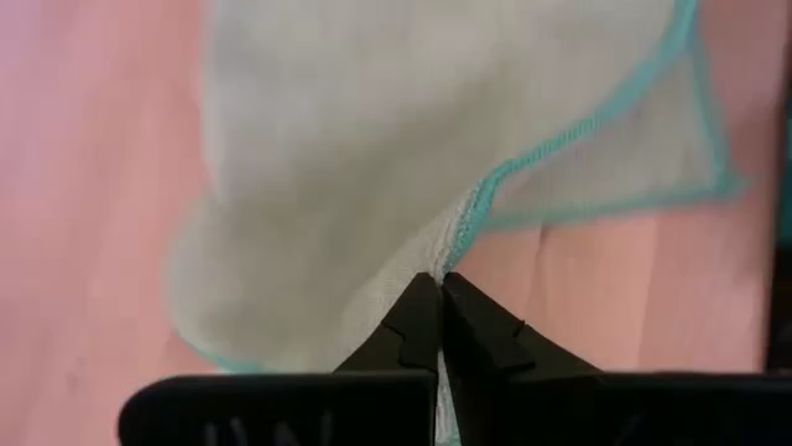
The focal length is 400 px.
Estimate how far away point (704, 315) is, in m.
0.161
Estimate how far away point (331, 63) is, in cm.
18.3
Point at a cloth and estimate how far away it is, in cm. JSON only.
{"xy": [422, 122], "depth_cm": 17.6}
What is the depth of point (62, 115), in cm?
18.6
